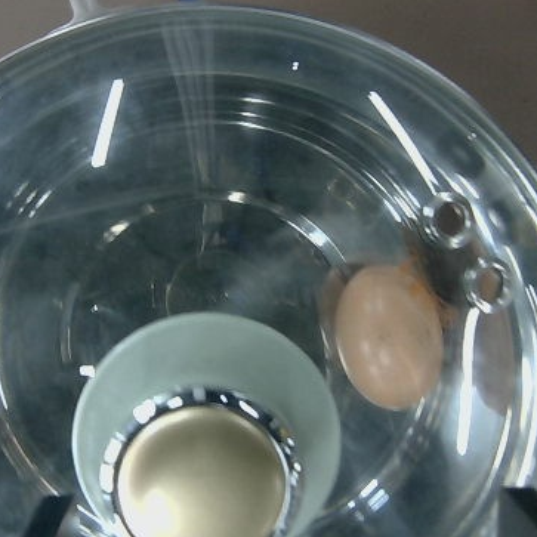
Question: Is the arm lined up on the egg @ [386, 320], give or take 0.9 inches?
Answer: no

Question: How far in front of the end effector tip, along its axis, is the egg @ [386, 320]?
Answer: 10.7 centimeters

